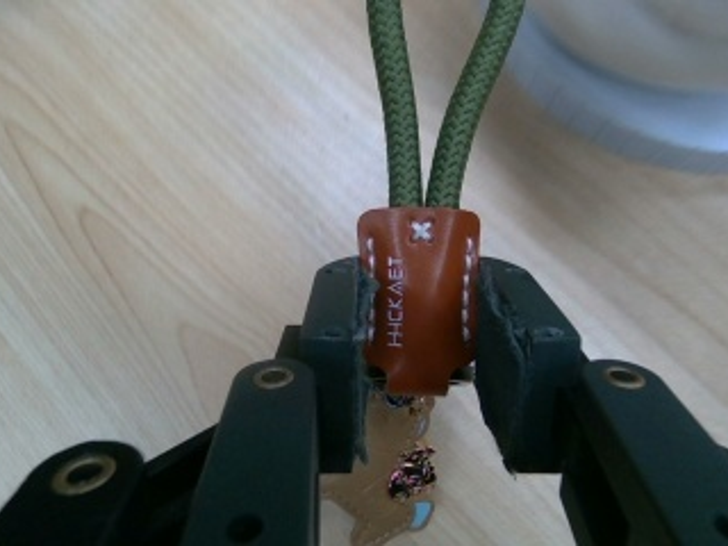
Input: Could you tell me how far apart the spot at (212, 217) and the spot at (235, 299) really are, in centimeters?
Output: My estimate is 3.2 centimeters.
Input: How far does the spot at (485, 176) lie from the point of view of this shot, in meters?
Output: Approximately 0.179 meters.
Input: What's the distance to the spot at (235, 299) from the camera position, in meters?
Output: 0.171 meters or so.
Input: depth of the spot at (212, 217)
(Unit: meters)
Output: Approximately 0.179 meters.
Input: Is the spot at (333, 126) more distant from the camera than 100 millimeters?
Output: yes
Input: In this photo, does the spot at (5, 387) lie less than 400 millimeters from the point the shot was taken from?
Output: yes
